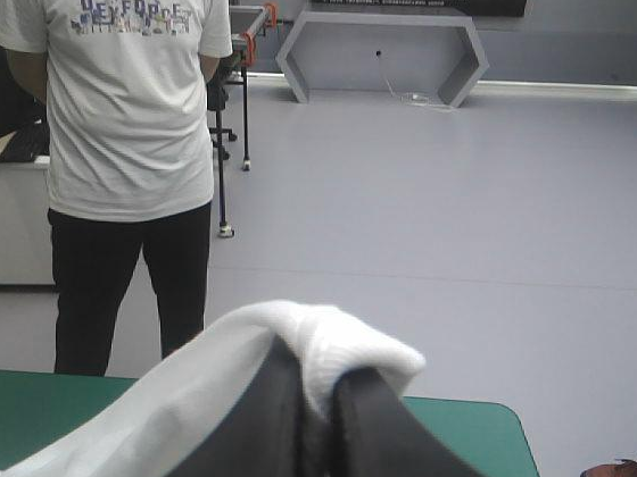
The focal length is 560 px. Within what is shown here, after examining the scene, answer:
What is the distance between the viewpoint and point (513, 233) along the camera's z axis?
2.748 metres

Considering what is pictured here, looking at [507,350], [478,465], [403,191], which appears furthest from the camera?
[403,191]

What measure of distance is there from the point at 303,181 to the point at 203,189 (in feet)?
6.065

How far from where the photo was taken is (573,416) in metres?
1.764

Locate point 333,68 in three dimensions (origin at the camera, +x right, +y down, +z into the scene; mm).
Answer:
(116, -1291, 4244)

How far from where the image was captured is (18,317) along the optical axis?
2.051 meters

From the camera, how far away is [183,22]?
106.6cm

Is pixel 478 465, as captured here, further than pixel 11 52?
No

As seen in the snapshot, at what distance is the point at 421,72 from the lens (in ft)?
14.010

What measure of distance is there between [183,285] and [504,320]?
127.9 centimetres

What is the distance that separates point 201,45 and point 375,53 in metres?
3.260

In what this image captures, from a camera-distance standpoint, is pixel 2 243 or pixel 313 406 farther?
pixel 2 243

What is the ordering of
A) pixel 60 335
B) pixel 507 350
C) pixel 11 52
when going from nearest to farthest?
pixel 11 52
pixel 60 335
pixel 507 350

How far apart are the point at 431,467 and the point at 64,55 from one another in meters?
1.137

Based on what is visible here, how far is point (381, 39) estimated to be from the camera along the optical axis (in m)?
4.147

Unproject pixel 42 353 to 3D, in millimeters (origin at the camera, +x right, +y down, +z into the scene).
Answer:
(-928, 388, 1893)

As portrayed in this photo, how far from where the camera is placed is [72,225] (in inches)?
47.99

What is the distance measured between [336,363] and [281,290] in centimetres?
214.7

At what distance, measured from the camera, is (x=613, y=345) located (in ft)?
6.783

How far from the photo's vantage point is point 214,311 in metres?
2.078

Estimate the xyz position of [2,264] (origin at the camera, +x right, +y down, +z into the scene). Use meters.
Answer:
(-1.187, 0.096, 2.106)

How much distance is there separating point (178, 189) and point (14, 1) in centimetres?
46.5
